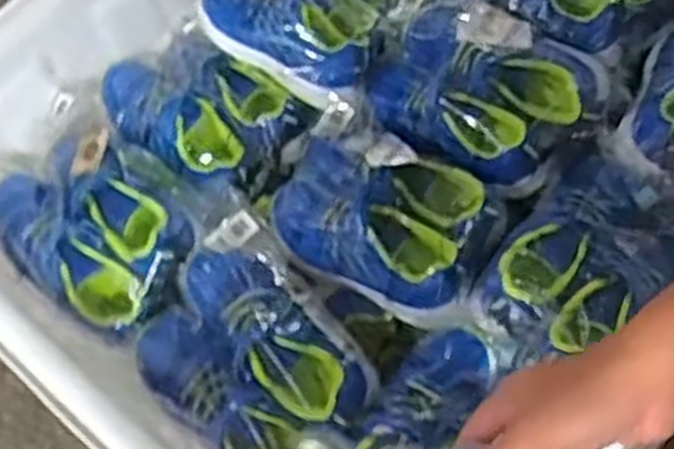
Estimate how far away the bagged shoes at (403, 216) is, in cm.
94.2
